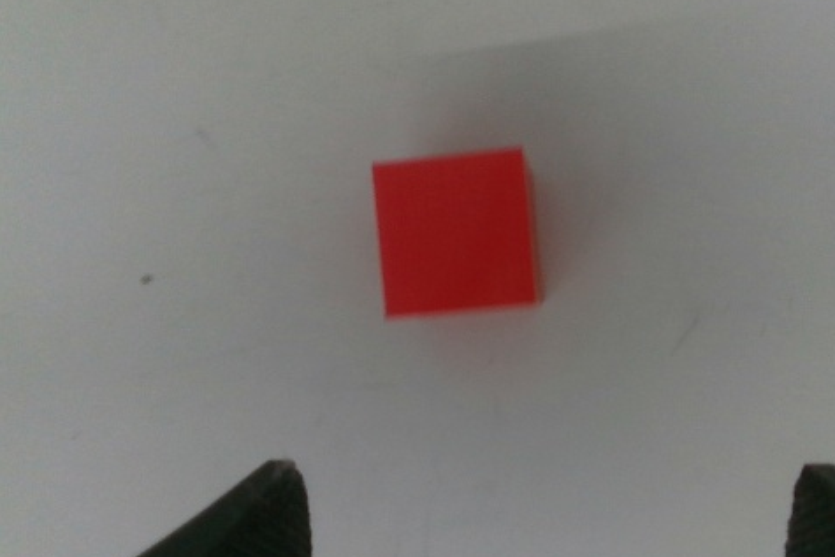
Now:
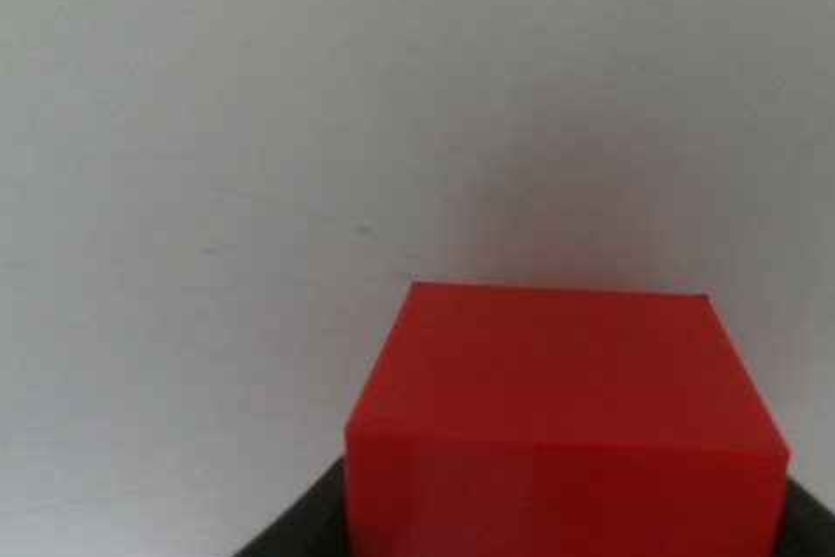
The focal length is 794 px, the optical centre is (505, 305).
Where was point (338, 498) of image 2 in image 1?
on the gripper
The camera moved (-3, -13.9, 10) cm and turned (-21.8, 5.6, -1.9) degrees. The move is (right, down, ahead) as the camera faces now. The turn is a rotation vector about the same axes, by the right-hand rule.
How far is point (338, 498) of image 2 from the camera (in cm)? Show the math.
In image 1: it moves with the camera, so can't triangulate
Depth ≈ 10.0 cm
